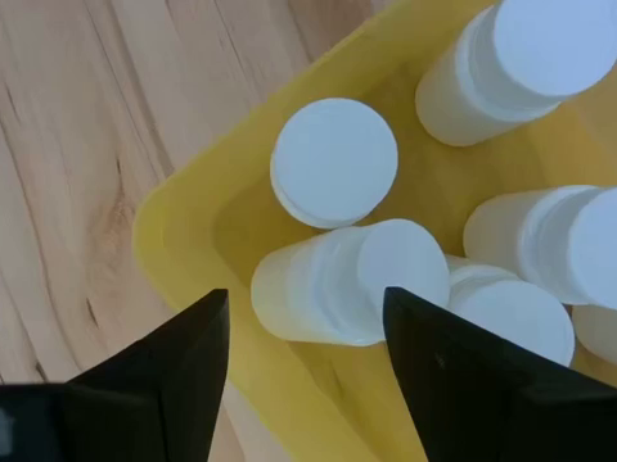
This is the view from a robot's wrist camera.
After a 0.04 m push forward along its pointing axis, is the end effector still shy of the yellow basket @ (319, 389)?
[1] Yes
[2] No
Answer:
[1]
Whether the yellow basket @ (319, 389) is to the gripper's right.
[1] No
[2] Yes
Answer:
[2]
Left or right: where is the bottle @ (534, 51) relative to the jaws?
[1] right
[2] left
Answer:
[1]
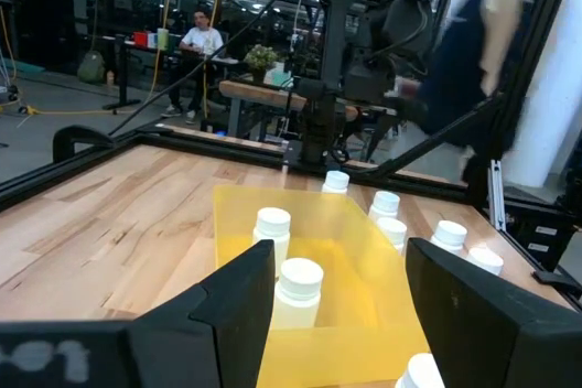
After a 0.056 m push forward along its pointing axis, is the end effector still shy of the yellow basket @ (362, 342)?
[1] No
[2] Yes
Answer:
[2]
Whether the bottle @ (271, 228) is to the gripper's right.
[1] No
[2] Yes
Answer:
[1]
Left or right: where is the yellow basket @ (362, 342) relative to the jaws?
[1] left
[2] right
Answer:
[2]
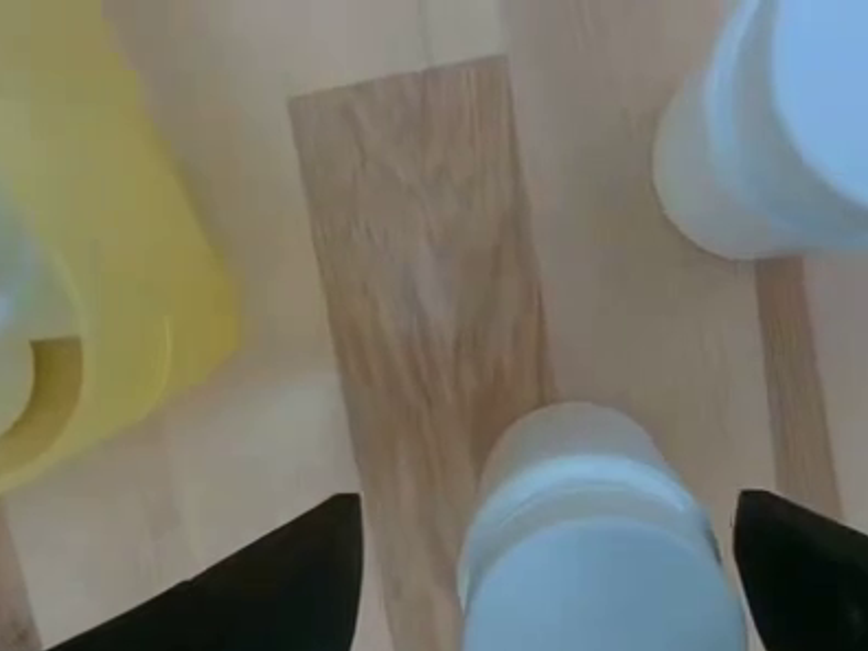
Whether the yellow basket @ (55, 156) is to the gripper's right.
[1] Yes
[2] No
Answer:
[2]
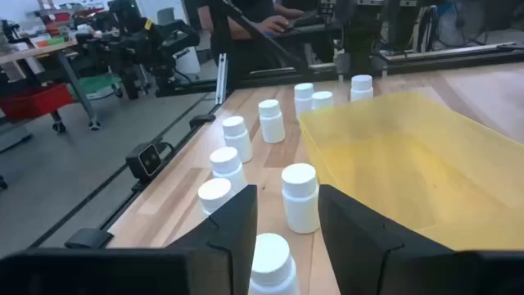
Whether the cap @ (299, 173) is to the gripper's right.
[1] Yes
[2] No
Answer:
[1]
